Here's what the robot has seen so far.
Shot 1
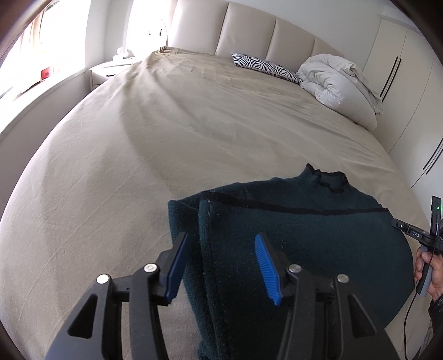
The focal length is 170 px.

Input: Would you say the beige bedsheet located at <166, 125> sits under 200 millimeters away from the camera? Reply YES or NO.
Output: NO
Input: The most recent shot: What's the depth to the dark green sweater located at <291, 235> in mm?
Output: 158 millimeters
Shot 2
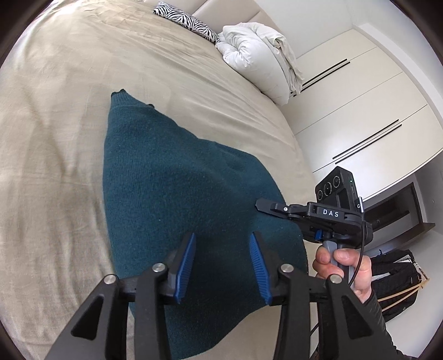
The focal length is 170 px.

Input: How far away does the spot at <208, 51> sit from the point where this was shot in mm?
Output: 697 millimeters
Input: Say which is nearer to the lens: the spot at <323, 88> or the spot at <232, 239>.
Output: the spot at <232, 239>
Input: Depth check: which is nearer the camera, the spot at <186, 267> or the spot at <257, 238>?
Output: the spot at <186, 267>
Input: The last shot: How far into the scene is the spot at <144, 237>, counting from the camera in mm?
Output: 114 millimeters
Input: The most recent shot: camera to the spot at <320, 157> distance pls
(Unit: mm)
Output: 1557 millimeters
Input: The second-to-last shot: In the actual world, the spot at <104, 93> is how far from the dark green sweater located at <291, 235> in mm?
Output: 493 millimeters
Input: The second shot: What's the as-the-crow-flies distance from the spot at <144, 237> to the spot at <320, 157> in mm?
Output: 1857 millimeters
